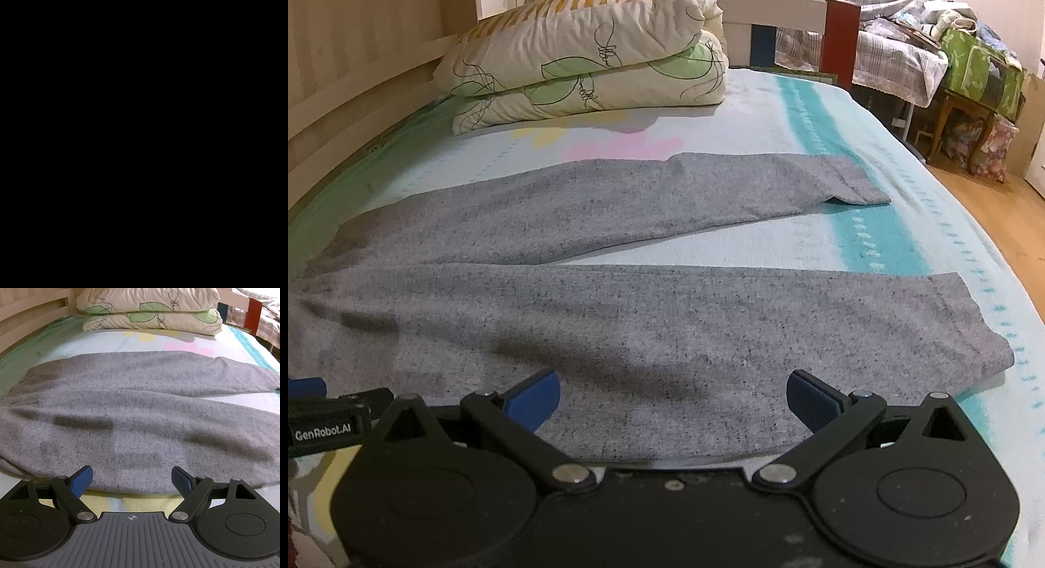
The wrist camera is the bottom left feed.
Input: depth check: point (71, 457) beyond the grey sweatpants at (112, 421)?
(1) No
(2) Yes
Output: (1)
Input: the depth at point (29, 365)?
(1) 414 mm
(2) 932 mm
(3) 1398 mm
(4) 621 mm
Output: (1)
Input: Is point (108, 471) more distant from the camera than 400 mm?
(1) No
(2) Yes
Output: (1)
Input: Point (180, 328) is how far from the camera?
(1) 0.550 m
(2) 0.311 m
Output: (1)
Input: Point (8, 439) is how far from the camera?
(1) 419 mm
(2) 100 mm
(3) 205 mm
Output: (3)
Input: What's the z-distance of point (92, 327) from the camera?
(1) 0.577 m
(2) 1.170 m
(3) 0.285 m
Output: (1)
